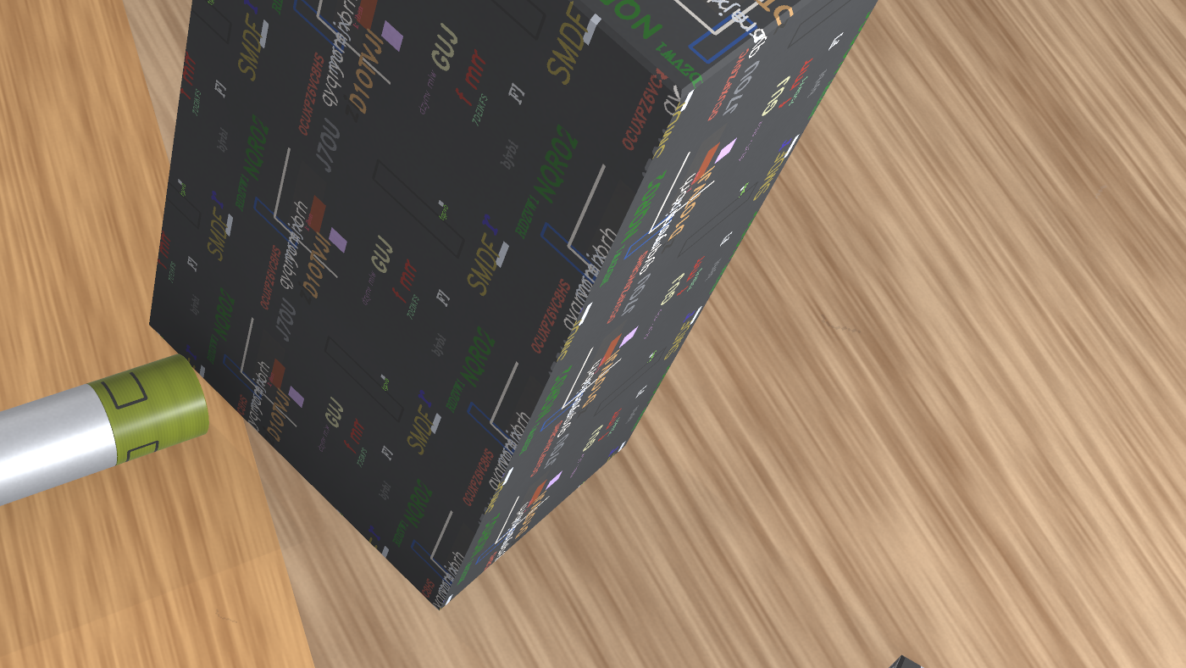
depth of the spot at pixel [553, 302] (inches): 12.5
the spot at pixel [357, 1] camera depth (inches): 12.2
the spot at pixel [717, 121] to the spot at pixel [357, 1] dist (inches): 2.4
